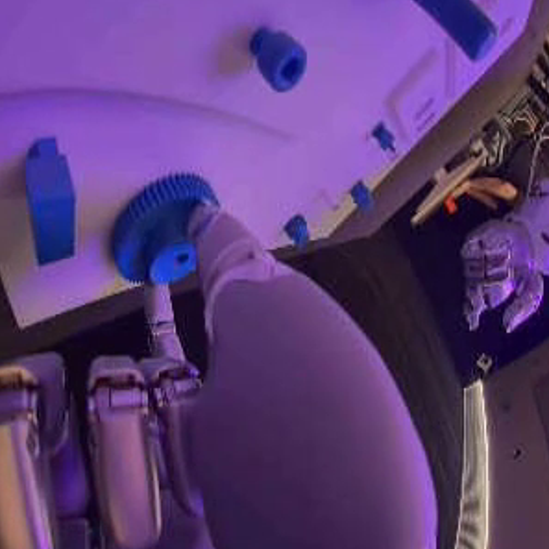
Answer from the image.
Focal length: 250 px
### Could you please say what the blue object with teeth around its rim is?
It is a gear.

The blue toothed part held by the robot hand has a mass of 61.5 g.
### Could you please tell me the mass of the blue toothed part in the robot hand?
61.5 g

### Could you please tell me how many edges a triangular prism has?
Nine edges

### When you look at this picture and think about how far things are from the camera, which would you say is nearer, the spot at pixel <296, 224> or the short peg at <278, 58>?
The short peg at <278, 58>.

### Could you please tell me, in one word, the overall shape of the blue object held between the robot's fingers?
Round

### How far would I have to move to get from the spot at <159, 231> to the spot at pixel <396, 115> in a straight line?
199 millimeters.

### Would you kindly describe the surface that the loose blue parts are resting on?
They are resting on a pale, smooth surface that looks purple under the lighting.

